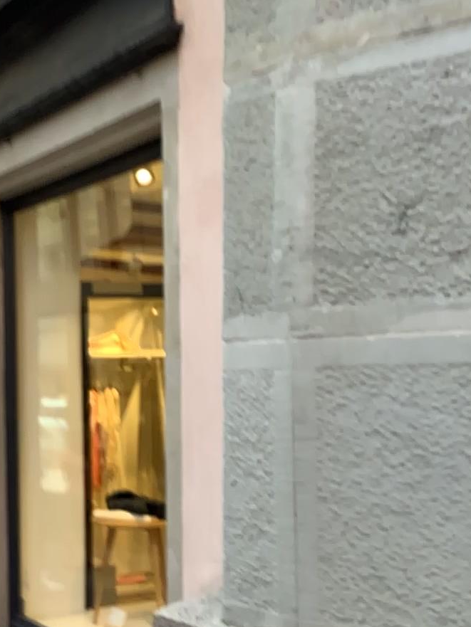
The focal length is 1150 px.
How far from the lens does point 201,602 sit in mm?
3309

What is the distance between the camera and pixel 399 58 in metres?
2.76

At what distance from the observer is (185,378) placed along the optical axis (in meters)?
3.40

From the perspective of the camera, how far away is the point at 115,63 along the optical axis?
4036mm

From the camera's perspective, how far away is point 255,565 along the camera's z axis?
10.1 feet

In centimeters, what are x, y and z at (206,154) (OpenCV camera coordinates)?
(-8, -45, 328)

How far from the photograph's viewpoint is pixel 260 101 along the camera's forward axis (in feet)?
10.1

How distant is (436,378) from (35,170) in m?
2.52

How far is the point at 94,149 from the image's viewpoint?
4315 millimetres

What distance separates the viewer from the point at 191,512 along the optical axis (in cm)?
339

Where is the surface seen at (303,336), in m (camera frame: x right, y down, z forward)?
(0.17, 0.06, 2.87)

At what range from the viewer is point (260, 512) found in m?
3.01

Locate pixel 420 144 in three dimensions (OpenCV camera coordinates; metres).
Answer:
(0.43, -0.40, 2.71)
